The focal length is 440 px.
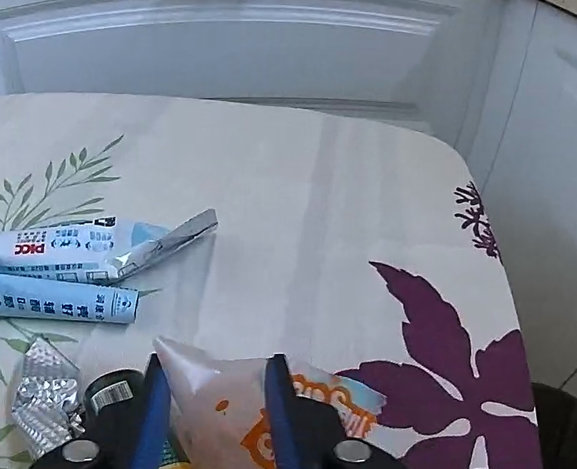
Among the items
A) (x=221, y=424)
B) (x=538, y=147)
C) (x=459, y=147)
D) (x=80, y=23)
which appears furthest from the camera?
(x=459, y=147)

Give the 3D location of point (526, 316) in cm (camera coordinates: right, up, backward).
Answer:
(36.0, -11.5, -58.3)

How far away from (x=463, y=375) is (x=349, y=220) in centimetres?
10.2

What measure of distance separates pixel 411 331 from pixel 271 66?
0.48 m

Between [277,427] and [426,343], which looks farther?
[426,343]

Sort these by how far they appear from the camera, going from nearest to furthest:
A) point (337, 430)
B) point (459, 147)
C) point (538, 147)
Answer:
1. point (337, 430)
2. point (538, 147)
3. point (459, 147)

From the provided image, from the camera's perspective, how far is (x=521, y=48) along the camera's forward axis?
0.54 meters

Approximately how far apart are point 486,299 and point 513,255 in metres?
0.49

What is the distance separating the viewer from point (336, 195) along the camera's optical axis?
0.816 feet

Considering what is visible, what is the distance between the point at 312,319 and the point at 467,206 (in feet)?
0.45

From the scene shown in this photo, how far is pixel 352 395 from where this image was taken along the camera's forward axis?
0.13 m

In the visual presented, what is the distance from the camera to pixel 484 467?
131mm

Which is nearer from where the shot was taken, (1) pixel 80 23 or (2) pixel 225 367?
(2) pixel 225 367

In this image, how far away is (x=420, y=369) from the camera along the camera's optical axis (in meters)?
0.16

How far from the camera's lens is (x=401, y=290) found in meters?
0.20

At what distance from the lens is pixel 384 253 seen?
0.702ft

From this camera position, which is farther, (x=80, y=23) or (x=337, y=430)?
(x=80, y=23)

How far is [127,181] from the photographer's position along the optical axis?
24.3cm

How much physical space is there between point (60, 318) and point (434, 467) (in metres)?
0.15

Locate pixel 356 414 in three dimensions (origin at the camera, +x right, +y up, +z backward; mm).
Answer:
(22, -53, -124)

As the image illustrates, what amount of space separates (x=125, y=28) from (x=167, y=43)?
0.06 meters

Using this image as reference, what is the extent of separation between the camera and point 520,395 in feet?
0.51

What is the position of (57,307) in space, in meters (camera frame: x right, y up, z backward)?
(-0.089, -0.028, -0.152)
